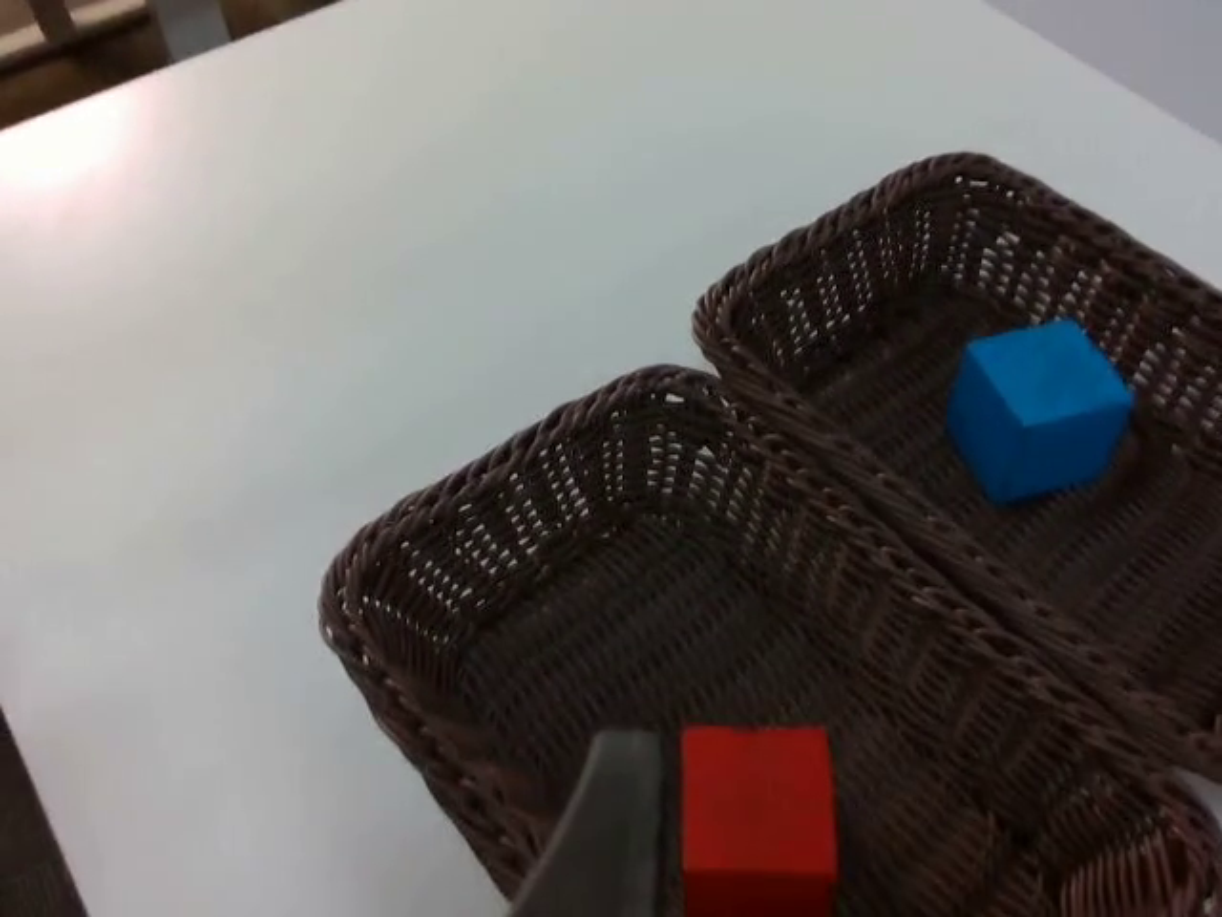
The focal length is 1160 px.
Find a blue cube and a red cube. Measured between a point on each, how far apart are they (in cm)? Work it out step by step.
Blue cube: at (1037, 419), depth ≈ 46.1 cm
Red cube: at (757, 784), depth ≈ 38.1 cm
Offset in the image plane ≈ 17.3 cm
Depth offset = 46.1 - 38.1 = 8.0 cm
Straight-line distance = sqrt(offset in the image plane^2 + depth offset^2) = sqrt(17.3^2 + 8.0^2) = 19.1 cm
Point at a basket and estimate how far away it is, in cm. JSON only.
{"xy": [842, 325], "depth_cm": 55.6}
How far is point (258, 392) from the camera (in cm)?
57.6
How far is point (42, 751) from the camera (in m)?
0.46
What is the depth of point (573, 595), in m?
0.48
